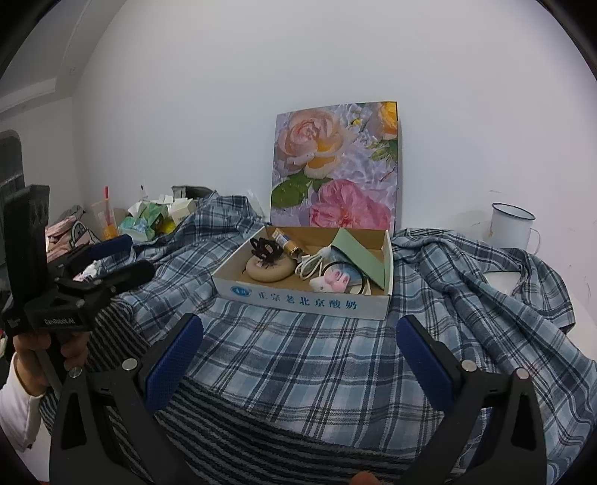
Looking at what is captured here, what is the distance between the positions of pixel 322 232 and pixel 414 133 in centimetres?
31.9

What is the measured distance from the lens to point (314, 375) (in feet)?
0.645

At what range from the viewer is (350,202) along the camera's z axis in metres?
0.460

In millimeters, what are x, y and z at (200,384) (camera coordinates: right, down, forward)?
(-98, 137, 188)

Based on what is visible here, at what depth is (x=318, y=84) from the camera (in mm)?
466

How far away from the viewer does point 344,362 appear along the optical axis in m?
0.206

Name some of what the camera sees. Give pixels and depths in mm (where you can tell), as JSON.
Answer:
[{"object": "pink plush toy", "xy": [334, 281], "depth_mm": 278}, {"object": "striped cloth", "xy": [230, 429], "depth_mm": 134}, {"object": "white enamel mug", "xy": [510, 226]}]

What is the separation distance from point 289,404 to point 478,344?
0.202 meters

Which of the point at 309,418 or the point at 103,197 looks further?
the point at 103,197

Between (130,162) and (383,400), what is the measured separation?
1389mm

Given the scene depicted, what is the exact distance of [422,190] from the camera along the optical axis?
470mm

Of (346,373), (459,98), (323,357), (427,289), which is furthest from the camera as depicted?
(459,98)

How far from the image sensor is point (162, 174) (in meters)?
0.841

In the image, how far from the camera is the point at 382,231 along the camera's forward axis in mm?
384

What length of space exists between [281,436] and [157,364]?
0.406 ft

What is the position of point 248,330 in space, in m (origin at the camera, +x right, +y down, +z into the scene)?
(-0.060, 0.098, 0.261)

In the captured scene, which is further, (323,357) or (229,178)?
(229,178)

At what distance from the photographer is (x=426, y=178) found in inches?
17.87
